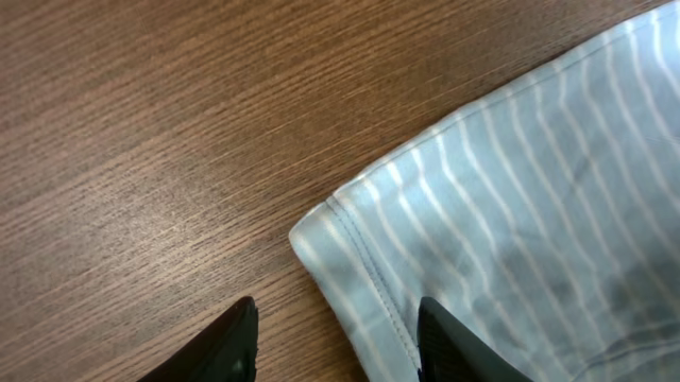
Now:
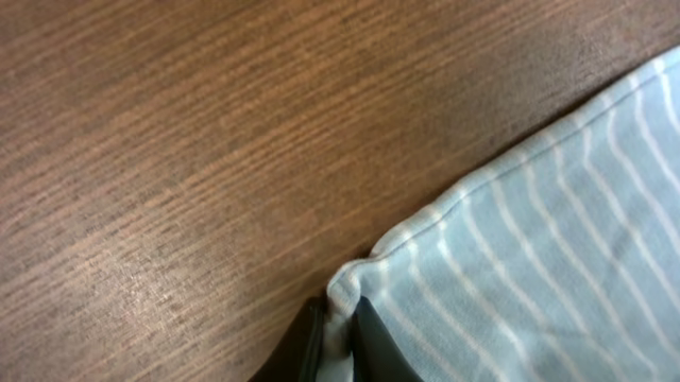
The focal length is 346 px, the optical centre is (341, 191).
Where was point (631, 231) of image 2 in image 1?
[591, 161]
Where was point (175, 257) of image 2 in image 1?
[226, 155]
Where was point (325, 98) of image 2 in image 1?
[350, 37]
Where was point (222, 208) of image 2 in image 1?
[264, 119]
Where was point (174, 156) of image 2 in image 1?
[229, 76]
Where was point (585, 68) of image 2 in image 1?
[566, 26]
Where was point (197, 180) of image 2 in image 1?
[245, 96]
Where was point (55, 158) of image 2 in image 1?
[137, 71]
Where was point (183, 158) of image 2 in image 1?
[235, 78]
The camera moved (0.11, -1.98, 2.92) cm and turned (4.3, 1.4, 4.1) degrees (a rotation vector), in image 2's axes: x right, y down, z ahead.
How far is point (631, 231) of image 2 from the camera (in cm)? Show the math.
Same point in image 1: (591, 161)
Lens distortion: small
Without the rotation = (591, 161) rotated by (-4.3, -1.4, -4.1) degrees = (575, 170)
Parallax in y = 170 - 231 = -61 px
Pixels from centre = 170 - 191 = -21 px
Depth = (focal length * move down - pixels from centre * move ahead) / parallax = (346 * (-1.98) - (-21) * 2.92) / (-61) = (-685.08 - (-61.32)) / (-61) = -623.76 / (-61) = 10.2 cm
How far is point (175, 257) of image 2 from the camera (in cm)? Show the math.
Same point in image 1: (226, 155)
Lens distortion: small
Without the rotation = (226, 155) rotated by (-4.3, -1.4, -4.1) degrees = (216, 190)
Parallax in y = 190 - 257 = -67 px
Pixels from centre = 190 - 191 = -1 px
Depth = (focal length * move down - pixels from centre * move ahead) / parallax = (346 * (-1.98) - (-1) * 2.92) / (-67) = (-685.08 - (-2.92)) / (-67) = -682.16 / (-67) = 10.2 cm
